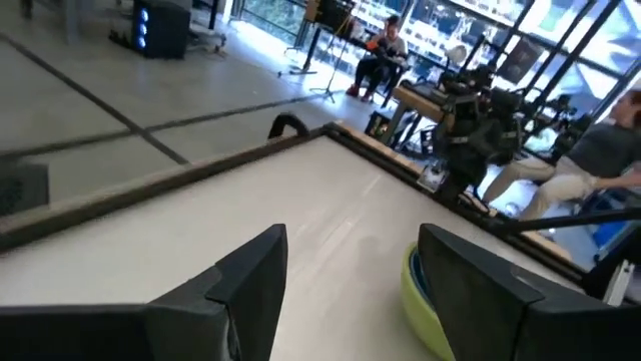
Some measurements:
Which is at a greater distance from the camera, the table at (346, 216) or the point at (186, 108)?
a: the table at (346, 216) b: the point at (186, 108)
Answer: b: the point at (186, 108)
For this image, is the point at (461, 286) less than 0.1 metres away from the camera?
a: Yes b: No
Answer: a: Yes
Which of these is closer to the viewer: the point at (97, 294) or the point at (205, 54)?
a: the point at (97, 294) b: the point at (205, 54)
Answer: a: the point at (97, 294)
Range to the point at (160, 108)?
a: 1.08 metres b: 0.53 metres c: 2.22 metres
Answer: c: 2.22 metres
Between the point at (186, 108) and the table at (346, 216), how far is it?
a: 1.34 metres b: 2.15 metres
Answer: b: 2.15 metres
What is the distance between the camera and the point at (7, 154)?
a: 3.68 metres b: 1.36 metres c: 2.24 metres
Answer: b: 1.36 metres
How far away does the point at (397, 144) sit from the point where this was shot?
a: 2.86 metres b: 5.75 metres c: 0.71 metres d: 1.42 metres
Answer: a: 2.86 metres
The point at (205, 54) to the point at (97, 294), how far?
a: 14.22 metres b: 3.80 metres c: 7.35 metres
Answer: b: 3.80 metres
